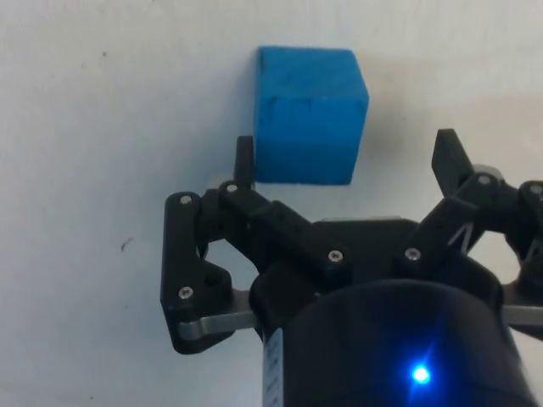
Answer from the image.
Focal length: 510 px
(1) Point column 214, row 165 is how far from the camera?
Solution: 31.1 cm.
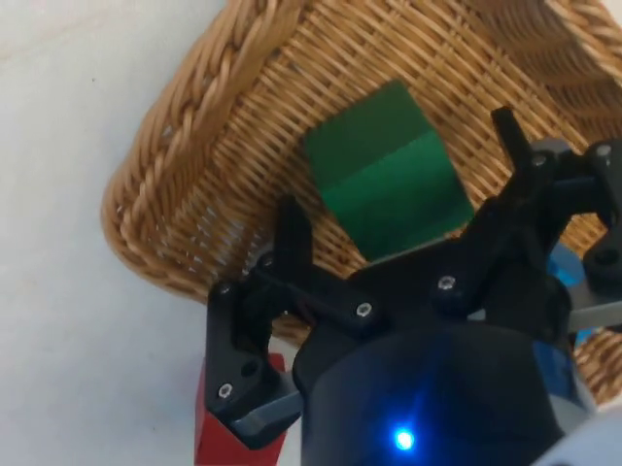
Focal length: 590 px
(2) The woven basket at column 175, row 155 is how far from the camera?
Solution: 21.6 cm.
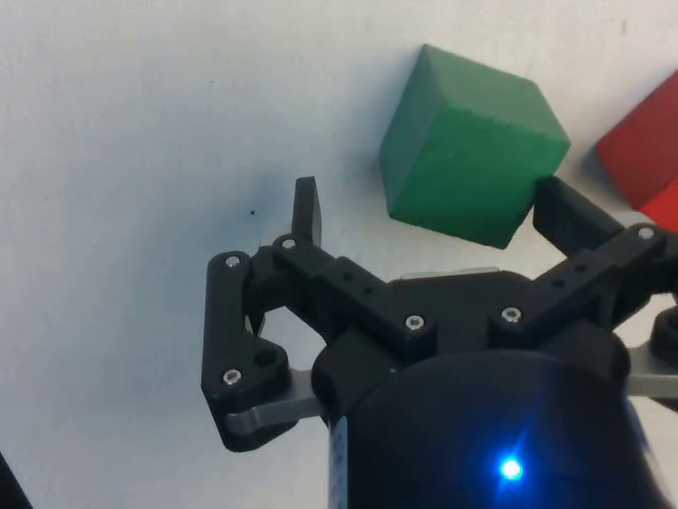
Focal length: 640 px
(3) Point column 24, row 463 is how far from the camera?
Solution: 42.6 cm.
